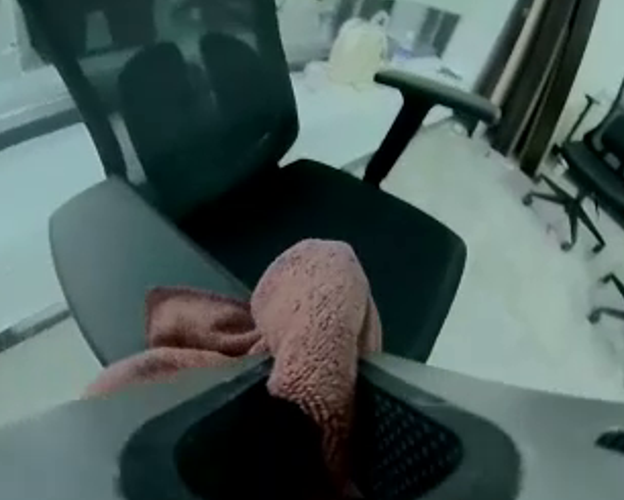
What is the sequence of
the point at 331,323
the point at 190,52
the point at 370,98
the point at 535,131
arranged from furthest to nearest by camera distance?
the point at 535,131, the point at 370,98, the point at 190,52, the point at 331,323

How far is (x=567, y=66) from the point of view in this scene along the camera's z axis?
1.377 meters

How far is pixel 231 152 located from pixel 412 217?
403 millimetres

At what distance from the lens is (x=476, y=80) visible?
173.9 centimetres

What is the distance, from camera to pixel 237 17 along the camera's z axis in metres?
0.489

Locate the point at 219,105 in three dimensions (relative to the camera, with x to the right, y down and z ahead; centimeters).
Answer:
(-17.6, -27.0, 52.4)

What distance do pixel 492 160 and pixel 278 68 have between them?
1.852 metres

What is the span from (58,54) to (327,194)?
0.553 m

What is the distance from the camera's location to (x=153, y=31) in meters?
0.394

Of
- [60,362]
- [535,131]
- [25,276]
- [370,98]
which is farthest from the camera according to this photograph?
[535,131]

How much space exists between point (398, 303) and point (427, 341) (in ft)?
0.261

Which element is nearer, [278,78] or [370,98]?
[278,78]

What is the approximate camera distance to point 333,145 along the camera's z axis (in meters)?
1.138

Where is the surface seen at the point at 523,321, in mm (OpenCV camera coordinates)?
(899, 329, 1185)

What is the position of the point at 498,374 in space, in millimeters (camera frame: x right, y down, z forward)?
(681, 476, 1028)

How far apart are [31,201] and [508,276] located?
172.0cm

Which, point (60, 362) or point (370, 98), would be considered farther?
point (370, 98)

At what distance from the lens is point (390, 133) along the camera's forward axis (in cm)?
60.5

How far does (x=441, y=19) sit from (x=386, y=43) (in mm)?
1016

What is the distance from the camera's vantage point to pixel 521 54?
5.008 ft

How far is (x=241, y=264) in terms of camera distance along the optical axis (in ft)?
1.706

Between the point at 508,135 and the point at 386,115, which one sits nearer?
the point at 386,115

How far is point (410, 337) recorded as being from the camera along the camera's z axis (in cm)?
48.5
